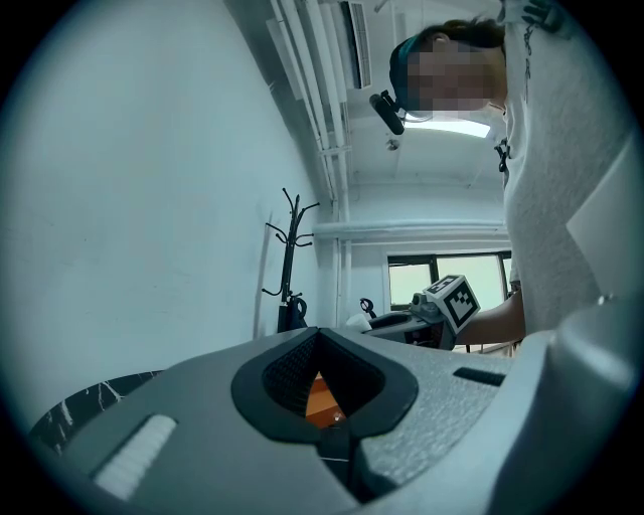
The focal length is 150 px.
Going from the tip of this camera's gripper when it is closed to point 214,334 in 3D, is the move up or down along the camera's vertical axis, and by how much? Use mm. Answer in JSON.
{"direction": "down", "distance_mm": 319}

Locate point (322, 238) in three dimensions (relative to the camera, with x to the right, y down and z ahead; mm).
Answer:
(48, -222, 2483)

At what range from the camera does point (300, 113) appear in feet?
5.667

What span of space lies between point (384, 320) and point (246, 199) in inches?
35.78

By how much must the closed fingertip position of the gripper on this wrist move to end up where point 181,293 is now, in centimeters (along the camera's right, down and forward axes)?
(-51.7, 9.9, 32.5)

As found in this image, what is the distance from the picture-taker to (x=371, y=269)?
241.3 cm

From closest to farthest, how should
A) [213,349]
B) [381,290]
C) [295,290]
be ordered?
[213,349] < [295,290] < [381,290]

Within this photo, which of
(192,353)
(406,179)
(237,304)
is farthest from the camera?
(406,179)

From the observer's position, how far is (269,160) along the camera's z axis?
1051mm

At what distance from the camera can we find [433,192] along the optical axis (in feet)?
7.740

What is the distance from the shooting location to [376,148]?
2194mm

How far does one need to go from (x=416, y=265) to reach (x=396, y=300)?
74.2cm

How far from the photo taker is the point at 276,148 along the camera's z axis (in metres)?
1.150

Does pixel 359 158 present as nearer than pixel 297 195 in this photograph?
No

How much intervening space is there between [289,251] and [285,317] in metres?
0.405

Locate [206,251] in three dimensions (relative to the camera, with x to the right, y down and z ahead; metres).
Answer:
(-0.485, -0.001, 0.565)

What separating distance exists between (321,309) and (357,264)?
951 millimetres

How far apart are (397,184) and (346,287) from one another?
2171mm

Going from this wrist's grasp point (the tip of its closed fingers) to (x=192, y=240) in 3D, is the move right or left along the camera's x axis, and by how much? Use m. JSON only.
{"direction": "left", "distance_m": 0.510}

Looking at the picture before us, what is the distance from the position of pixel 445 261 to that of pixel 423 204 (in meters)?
1.131

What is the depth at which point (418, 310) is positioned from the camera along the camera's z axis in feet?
0.752

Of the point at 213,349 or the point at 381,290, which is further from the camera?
the point at 381,290

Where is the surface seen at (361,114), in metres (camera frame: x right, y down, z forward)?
(0.574, -1.882, 1.593)

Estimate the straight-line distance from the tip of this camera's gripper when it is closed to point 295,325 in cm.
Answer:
82.5

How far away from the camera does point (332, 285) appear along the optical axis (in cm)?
228.5

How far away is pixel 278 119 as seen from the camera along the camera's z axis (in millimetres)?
1147

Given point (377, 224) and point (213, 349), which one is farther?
point (377, 224)
